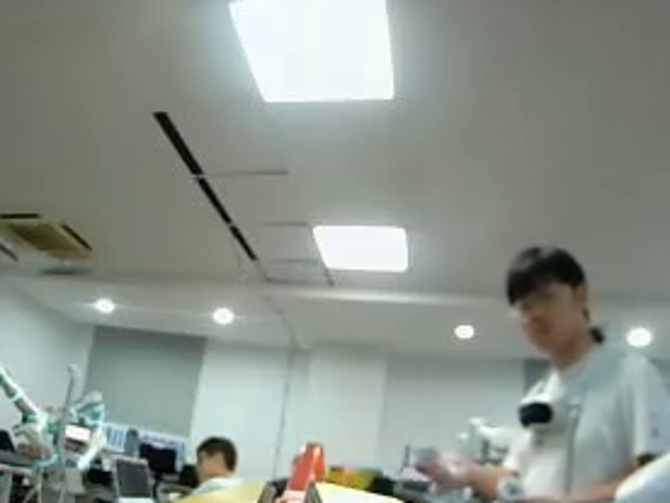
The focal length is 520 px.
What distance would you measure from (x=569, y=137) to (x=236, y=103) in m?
1.640

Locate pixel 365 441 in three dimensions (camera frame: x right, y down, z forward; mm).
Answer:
(330, 1937, 5024)

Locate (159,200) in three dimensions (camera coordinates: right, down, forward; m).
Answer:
(-1.155, -0.342, 3.245)

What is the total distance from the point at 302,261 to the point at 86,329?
3587mm

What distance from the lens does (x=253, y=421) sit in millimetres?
5282

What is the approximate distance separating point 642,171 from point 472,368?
3243mm

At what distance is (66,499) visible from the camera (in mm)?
2405

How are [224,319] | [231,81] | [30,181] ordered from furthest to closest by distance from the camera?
[224,319]
[30,181]
[231,81]

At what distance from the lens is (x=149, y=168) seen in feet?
9.579

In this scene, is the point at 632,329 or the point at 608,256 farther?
the point at 632,329

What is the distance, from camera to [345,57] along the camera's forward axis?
6.491ft

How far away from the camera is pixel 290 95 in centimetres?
221.6

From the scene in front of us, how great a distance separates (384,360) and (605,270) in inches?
102.02

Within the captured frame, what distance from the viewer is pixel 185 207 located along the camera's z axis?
3317 millimetres

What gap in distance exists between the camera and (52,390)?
5159 mm

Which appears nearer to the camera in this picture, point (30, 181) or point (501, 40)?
point (501, 40)

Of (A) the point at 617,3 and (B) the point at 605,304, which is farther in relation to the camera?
(B) the point at 605,304

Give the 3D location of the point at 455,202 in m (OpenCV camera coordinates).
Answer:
(0.715, -0.289, 2.994)

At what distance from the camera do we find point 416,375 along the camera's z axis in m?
5.281

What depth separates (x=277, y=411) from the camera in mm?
5297

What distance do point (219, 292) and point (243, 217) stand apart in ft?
4.388

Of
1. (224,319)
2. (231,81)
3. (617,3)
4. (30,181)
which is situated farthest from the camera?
(224,319)

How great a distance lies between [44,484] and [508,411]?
4354 mm
